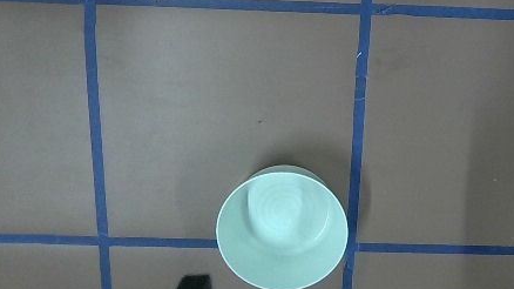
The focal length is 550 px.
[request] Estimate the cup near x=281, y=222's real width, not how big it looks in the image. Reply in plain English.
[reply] Best guess: 11.4 centimeters.
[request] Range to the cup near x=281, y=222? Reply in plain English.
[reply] Roughly 53.5 centimeters from the viewpoint.
